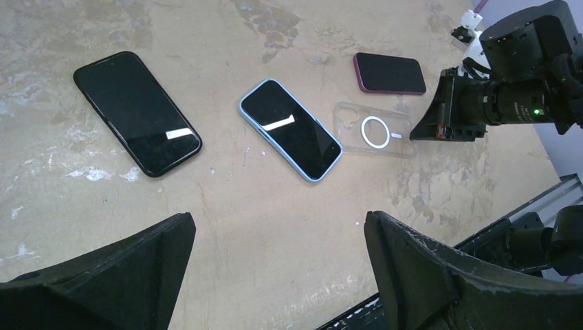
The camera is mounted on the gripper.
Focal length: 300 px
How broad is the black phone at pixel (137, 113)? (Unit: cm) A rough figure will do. Looks like 8cm.
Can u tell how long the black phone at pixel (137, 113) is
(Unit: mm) I make the black phone at pixel (137, 113) about 152mm.
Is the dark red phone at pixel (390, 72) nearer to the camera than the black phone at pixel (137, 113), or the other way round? That would be the black phone.
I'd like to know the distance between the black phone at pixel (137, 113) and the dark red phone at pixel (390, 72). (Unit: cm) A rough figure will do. 40cm
